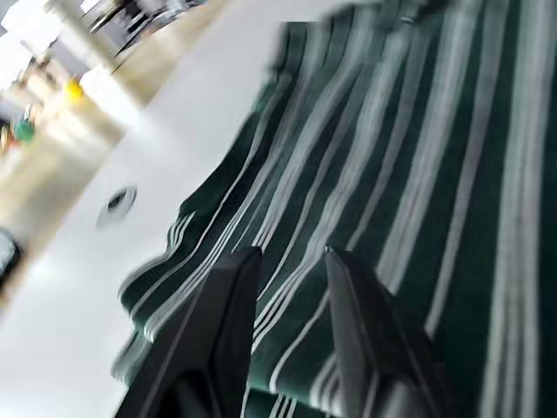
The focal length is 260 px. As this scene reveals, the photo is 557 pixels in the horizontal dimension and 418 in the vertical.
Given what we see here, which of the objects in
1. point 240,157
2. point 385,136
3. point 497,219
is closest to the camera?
point 497,219

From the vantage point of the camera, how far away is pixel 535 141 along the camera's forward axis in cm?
12.6

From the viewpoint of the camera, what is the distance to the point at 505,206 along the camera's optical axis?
120mm

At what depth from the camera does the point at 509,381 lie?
0.09 m

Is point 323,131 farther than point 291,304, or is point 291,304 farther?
point 323,131

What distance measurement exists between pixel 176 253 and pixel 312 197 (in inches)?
4.77

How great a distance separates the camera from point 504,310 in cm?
10.2

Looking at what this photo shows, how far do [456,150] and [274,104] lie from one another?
0.17 metres

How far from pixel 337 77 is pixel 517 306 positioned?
209 mm

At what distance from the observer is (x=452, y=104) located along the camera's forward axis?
0.16 metres

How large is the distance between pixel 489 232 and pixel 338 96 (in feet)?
0.50

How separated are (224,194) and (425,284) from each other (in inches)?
6.49

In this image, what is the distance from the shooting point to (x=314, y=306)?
0.13 metres

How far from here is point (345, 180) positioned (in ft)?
0.56

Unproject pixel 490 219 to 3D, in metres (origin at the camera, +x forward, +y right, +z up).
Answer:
(0.120, 0.094, 0.004)

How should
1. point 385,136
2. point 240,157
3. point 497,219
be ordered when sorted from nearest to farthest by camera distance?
point 497,219 < point 385,136 < point 240,157

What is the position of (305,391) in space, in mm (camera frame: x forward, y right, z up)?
(102, 8, -64)

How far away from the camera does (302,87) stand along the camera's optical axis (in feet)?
0.81

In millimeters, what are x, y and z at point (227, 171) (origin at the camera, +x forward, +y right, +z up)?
(238, -52, 50)

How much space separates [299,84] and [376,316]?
0.24m

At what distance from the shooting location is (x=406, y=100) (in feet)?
0.58

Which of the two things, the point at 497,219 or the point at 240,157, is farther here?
the point at 240,157

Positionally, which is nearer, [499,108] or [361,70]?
[499,108]
